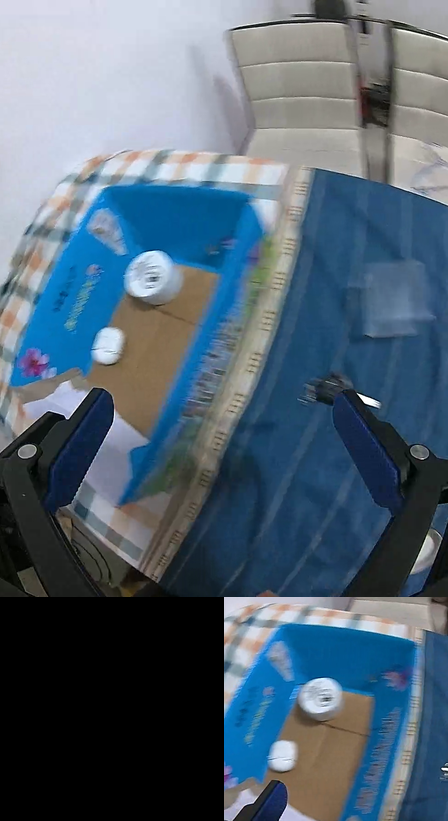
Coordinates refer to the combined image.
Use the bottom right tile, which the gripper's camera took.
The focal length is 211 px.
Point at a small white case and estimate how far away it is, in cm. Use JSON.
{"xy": [283, 755], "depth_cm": 31.7}
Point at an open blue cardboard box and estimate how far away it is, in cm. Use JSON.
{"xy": [387, 734], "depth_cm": 28.9}
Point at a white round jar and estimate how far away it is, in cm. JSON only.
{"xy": [321, 699], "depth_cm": 33.3}
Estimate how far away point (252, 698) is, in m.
0.29
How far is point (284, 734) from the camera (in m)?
0.35
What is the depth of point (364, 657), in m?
0.33
